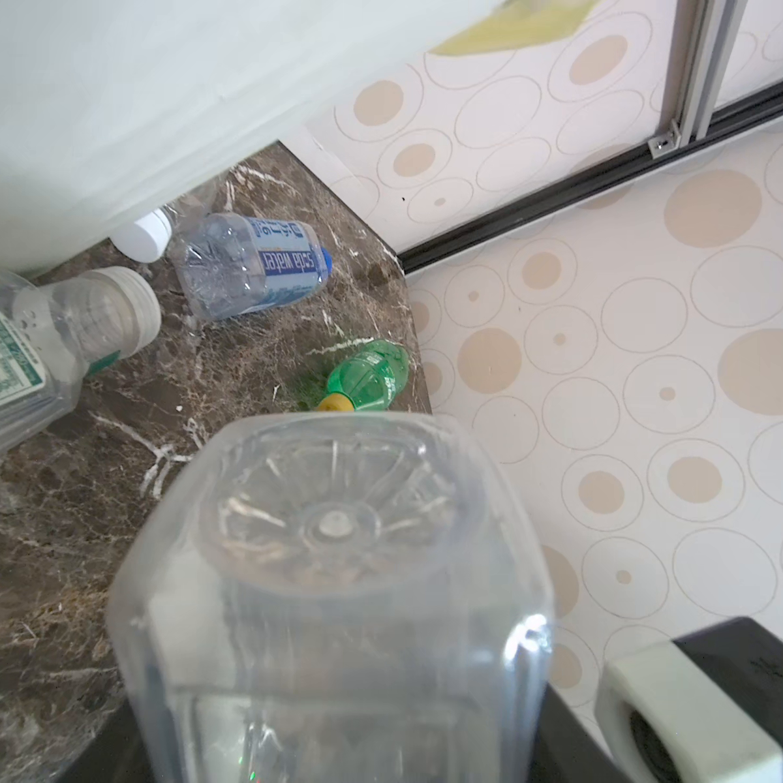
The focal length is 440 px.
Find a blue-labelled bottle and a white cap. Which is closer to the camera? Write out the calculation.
Blue-labelled bottle: at (253, 265), depth ≈ 28.1 cm
White cap: at (140, 237), depth ≈ 25.2 cm
Compare the depths: 25.2 < 28.1
Answer: white cap
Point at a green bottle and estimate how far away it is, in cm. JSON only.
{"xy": [366, 382], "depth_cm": 40.6}
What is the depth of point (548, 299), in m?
0.705
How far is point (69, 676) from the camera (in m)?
0.189
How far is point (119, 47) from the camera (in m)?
0.085
